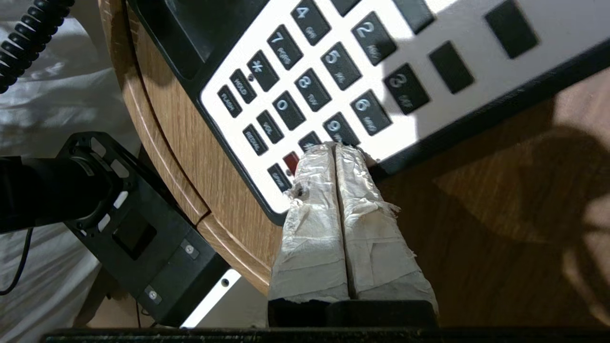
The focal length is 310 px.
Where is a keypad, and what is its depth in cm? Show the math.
Location: (337, 62)
Endpoints: (330, 49), (351, 84)
Size in the image = sqrt((351 - 330)^2 + (84 - 49)^2) = 41 px
Real size: about 1.4 cm
Depth = focal length * real size / size in the image = 310 * 1.4 / 41 = 10.6 cm
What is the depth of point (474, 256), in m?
0.15
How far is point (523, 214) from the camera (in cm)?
13.4
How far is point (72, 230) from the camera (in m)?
0.44
